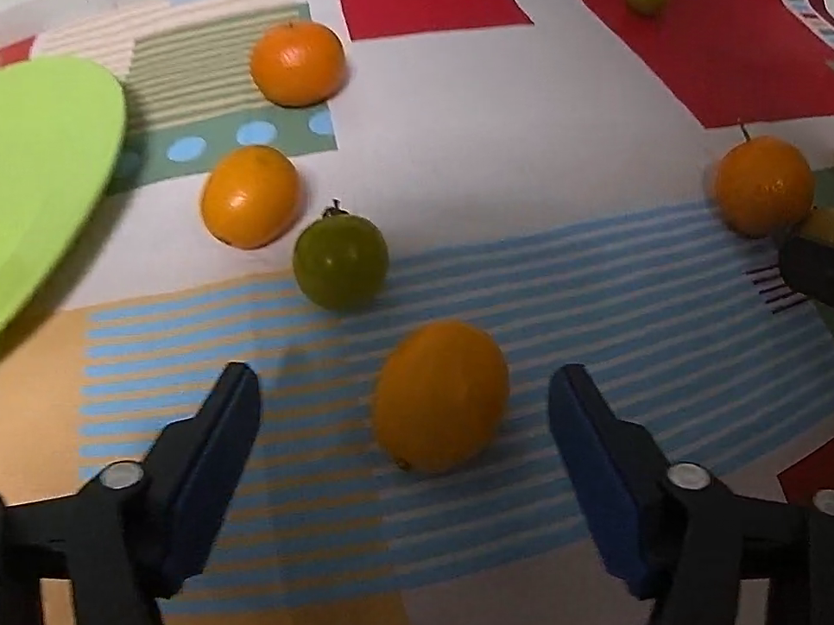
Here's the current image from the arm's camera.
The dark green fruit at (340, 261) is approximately 0.027 meters in width.
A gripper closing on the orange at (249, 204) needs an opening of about 0.034 meters.
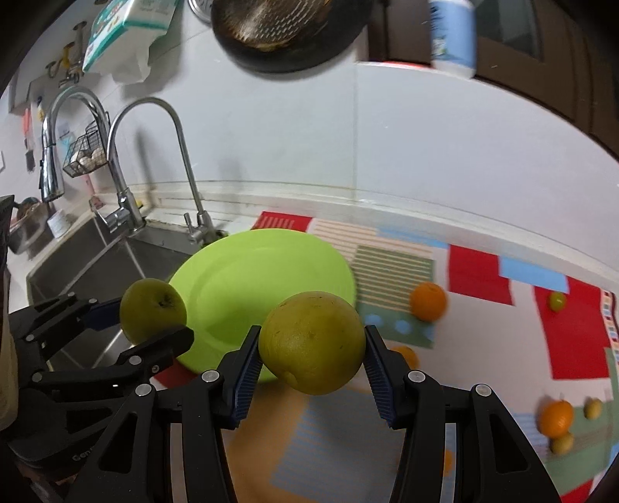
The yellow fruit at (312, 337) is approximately 0.044 meters in width.
